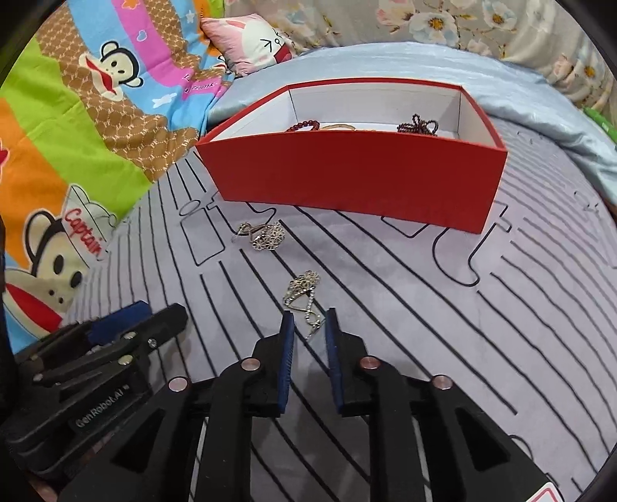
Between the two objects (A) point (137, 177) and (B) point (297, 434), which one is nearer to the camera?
(B) point (297, 434)

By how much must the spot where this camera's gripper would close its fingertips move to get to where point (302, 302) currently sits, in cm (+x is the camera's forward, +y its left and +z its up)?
(0.9, 0.5, 1.2)

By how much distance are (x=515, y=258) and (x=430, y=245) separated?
6.6 cm

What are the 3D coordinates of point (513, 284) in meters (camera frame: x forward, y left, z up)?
(0.109, -0.128, -0.015)

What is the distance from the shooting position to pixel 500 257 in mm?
121

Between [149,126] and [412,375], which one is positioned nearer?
[412,375]

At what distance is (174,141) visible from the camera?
405 mm

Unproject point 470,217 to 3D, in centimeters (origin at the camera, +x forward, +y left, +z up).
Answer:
(13.0, -10.5, 2.8)

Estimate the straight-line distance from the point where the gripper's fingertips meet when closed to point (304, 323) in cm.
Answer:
0.5

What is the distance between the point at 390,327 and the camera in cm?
11.8

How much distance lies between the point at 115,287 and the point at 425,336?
273 mm

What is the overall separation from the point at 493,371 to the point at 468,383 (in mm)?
16

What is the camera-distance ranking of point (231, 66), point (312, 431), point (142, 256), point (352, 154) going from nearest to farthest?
point (312, 431) → point (352, 154) → point (142, 256) → point (231, 66)

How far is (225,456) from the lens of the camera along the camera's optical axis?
3.9 centimetres

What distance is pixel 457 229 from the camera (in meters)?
0.142

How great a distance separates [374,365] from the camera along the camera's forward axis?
0.242 ft

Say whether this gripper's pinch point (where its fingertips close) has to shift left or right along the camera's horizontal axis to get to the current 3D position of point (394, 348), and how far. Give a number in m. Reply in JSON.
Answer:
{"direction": "right", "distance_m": 0.042}

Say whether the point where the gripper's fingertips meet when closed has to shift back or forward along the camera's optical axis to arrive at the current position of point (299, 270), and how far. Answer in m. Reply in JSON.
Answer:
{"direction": "forward", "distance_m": 0.024}

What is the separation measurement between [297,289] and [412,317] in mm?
70

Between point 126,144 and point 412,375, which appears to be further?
point 126,144

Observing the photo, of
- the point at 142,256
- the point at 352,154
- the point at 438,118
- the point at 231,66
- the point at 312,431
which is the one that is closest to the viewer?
the point at 312,431

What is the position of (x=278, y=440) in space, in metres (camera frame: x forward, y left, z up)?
(0.093, 0.016, -0.089)

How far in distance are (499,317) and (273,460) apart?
14.3cm

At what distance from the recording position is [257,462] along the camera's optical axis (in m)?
0.085

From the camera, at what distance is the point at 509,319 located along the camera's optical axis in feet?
0.323

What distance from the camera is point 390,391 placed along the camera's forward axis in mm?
61

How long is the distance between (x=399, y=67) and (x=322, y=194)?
487 millimetres
